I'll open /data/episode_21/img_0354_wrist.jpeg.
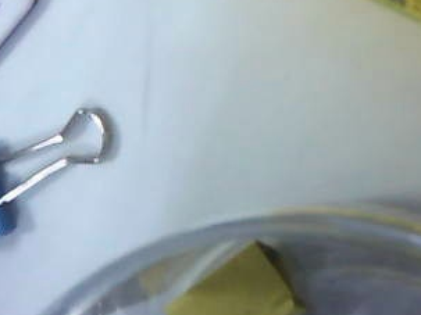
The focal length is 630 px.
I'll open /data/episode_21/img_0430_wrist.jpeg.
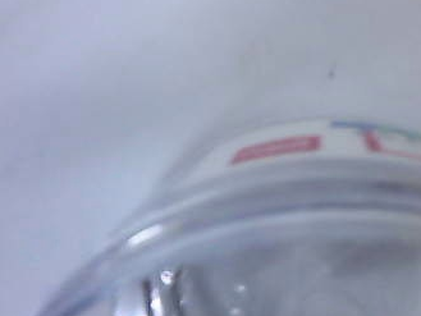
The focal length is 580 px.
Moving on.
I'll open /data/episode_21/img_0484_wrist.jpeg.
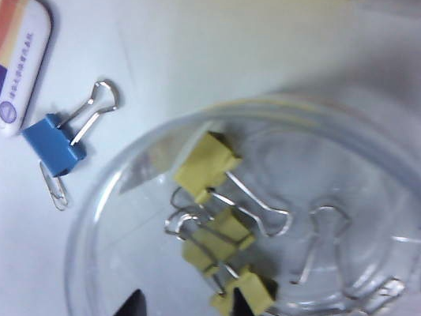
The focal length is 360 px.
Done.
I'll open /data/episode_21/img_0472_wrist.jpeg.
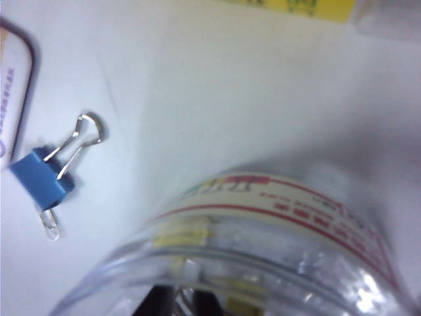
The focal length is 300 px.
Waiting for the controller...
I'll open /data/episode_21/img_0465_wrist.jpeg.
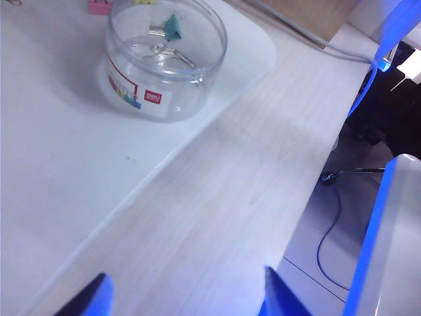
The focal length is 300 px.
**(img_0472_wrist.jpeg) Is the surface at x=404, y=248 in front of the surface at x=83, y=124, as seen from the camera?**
yes

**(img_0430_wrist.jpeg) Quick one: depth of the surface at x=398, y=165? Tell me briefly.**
The camera depth at the surface at x=398, y=165 is 11.5 cm.

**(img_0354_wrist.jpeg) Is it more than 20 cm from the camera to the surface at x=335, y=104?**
no

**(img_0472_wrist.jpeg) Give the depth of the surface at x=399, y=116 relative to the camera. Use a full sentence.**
From where the picture was taken, the surface at x=399, y=116 is about 9.6 cm away.

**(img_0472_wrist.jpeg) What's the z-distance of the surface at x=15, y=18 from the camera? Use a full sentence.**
The distance from the camera to the surface at x=15, y=18 is 13.1 cm.

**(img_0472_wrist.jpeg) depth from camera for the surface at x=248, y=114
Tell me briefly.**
The surface at x=248, y=114 is at a depth of 11.0 cm.

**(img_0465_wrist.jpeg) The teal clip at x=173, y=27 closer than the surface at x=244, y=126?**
yes

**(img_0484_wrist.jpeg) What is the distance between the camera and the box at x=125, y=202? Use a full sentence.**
The box at x=125, y=202 lies at roughly 16.9 cm from the camera.

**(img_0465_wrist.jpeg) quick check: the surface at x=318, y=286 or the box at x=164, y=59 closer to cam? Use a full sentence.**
In the comparison between the surface at x=318, y=286 and the box at x=164, y=59, the closer to the camera is the box at x=164, y=59.

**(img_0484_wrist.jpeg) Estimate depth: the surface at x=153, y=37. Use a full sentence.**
The range from the camera to the surface at x=153, y=37 is 14.8 cm.

